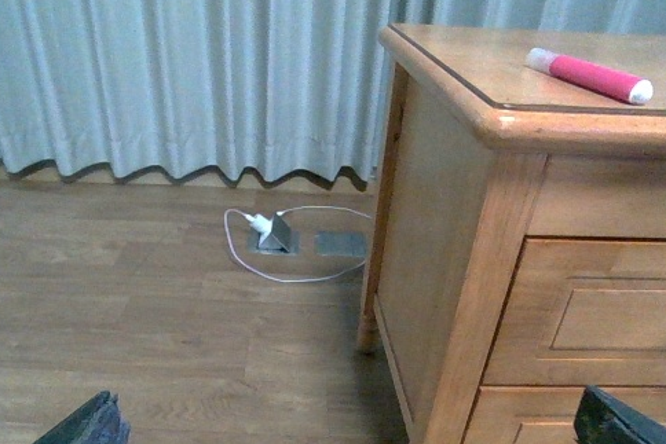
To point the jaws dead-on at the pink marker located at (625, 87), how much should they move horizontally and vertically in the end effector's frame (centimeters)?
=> right 21.3 cm; up 1.5 cm
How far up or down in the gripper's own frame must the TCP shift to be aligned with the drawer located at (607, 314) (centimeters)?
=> down 16.1 cm
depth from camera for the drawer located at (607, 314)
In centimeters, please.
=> 44.9 cm
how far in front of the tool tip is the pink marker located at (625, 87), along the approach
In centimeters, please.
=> 30.4 cm
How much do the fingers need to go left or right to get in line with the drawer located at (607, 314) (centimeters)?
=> right 25.3 cm
